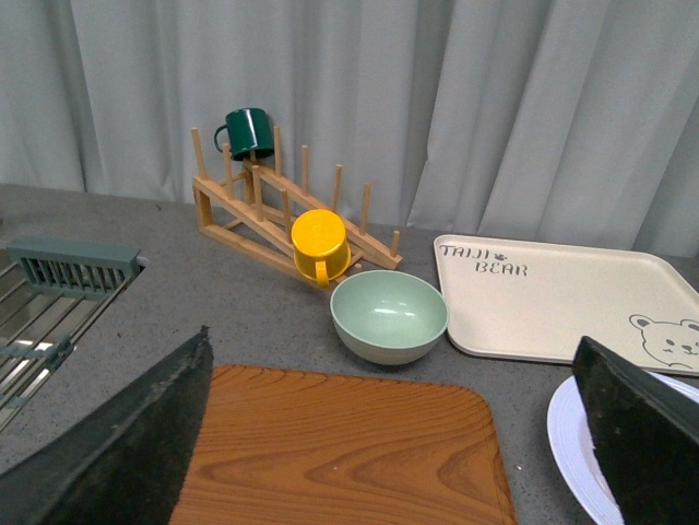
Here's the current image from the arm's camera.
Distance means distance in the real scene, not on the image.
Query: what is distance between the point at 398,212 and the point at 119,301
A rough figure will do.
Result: The distance is about 46 centimetres.
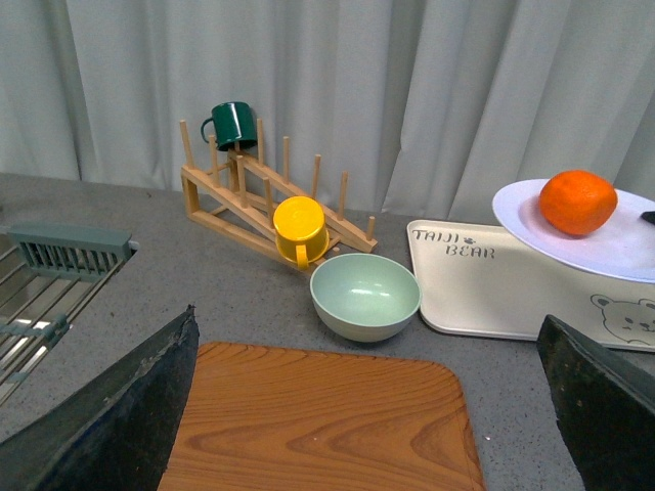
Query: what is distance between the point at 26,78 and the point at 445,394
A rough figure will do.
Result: The distance is about 85 centimetres.
